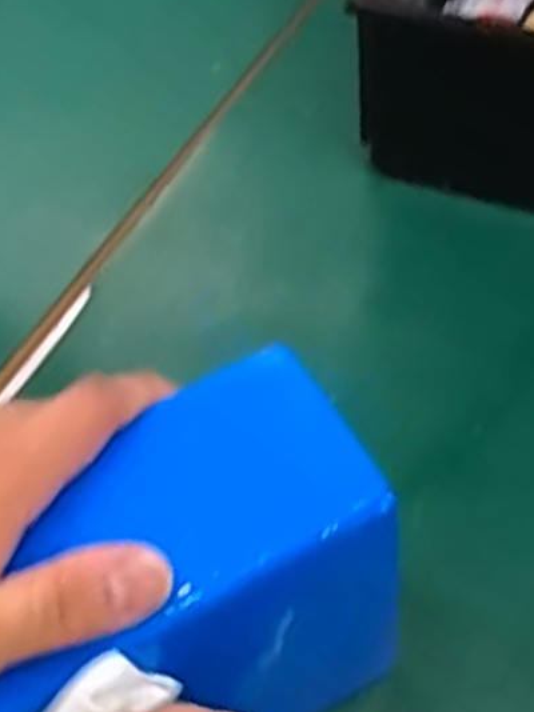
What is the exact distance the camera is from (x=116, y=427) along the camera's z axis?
317 mm

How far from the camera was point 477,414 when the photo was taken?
476 millimetres

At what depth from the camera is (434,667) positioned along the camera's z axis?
408 mm

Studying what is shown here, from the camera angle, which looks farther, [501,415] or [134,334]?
[134,334]

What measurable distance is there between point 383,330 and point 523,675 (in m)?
0.184

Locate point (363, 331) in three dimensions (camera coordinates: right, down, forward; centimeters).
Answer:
(4.9, -1.3, 51.5)

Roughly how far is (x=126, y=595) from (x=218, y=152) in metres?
0.355

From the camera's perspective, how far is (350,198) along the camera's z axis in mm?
563

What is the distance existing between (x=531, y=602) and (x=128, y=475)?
201 mm

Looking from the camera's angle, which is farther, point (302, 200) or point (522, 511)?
point (302, 200)

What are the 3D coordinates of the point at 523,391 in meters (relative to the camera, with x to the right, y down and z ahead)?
(0.122, 0.017, 0.479)

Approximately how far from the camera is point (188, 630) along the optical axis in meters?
0.293

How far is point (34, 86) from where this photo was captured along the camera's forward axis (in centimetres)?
65.8

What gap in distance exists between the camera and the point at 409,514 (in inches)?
17.70

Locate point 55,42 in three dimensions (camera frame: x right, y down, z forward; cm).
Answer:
(-13.7, -20.5, 67.9)

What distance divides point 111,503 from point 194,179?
0.307 m

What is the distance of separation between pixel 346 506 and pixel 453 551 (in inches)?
6.14

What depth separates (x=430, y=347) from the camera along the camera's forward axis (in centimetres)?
50.4

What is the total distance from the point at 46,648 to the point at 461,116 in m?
0.356

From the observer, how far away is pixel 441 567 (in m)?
0.434
